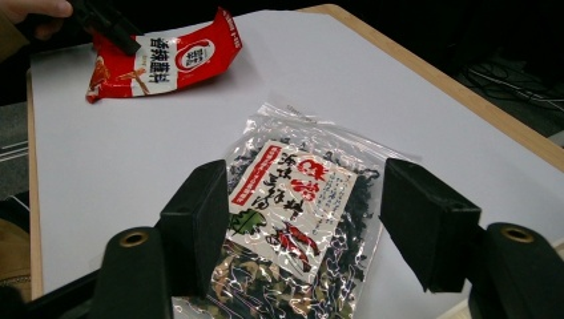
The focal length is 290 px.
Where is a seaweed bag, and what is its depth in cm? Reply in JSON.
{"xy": [306, 168], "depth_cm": 28.4}
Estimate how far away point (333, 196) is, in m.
0.263
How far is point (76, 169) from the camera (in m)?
0.299
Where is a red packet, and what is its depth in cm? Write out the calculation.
Location: (173, 63)
Edge pixels: (93, 73), (240, 39)
Apparent size = √((240 − 93)² + (73 − 39)²) = 151 px
Actual size ≈ 20.1 cm
Depth = focal length × actual size ÷ apparent size = 290 × 20.1 ÷ 151 = 38.6 cm
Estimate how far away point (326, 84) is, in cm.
41.7
